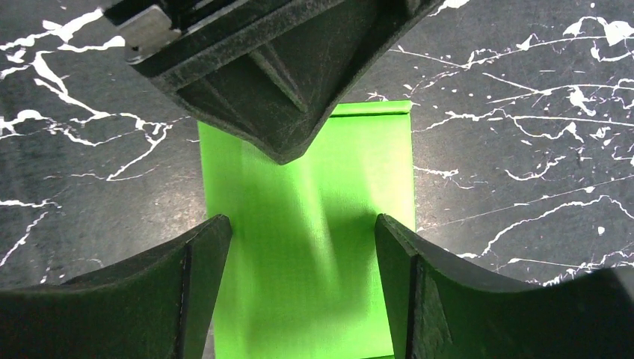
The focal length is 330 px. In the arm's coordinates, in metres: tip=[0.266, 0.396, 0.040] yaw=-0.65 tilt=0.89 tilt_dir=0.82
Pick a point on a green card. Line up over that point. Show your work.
Green card: pixel (300, 310)
Going straight down, the gripper lands at: (300, 221)
Offset right in the image: about 0.000 m
Offset up in the image: about -0.041 m
Image right, in the arm's axes = (cos(yaw), sin(yaw)) = (cos(-0.65), sin(-0.65)) = (0.796, -0.605)
Image up, in the arm's axes = (-sin(yaw), cos(yaw)) = (0.605, 0.796)
Move = offset right * image right + offset up * image up = 0.000 * (0.796, -0.605) + (-0.041) * (0.605, 0.796) = (-0.025, -0.033) m
Goal = tip + move = (0.266, 0.396) + (-0.025, -0.033) = (0.241, 0.363) m
Length of the move = sqrt((-0.025)^2 + (-0.033)^2) = 0.041 m
Already lined up (within 0.02 m)? 0.041 >= 0.02, so no
